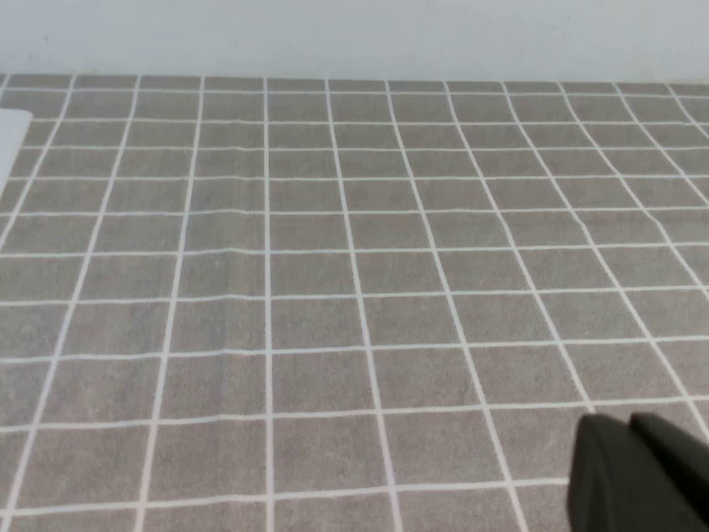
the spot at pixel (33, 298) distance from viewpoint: 35.0 centimetres
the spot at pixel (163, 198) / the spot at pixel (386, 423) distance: 21.2 centimetres
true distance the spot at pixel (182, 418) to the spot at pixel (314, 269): 12.0 centimetres
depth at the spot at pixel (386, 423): 30.6 centimetres
